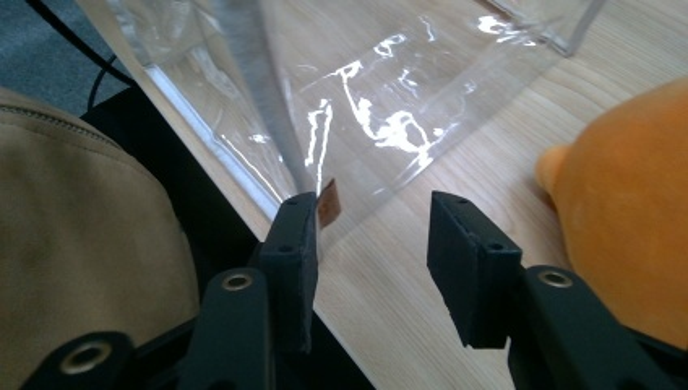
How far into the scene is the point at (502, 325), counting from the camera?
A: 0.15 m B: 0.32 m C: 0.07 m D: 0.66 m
C

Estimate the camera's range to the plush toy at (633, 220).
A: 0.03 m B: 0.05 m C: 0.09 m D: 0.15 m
D

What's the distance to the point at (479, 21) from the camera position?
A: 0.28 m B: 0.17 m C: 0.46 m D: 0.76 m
A

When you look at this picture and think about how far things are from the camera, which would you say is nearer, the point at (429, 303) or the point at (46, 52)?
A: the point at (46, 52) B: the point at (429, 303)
B

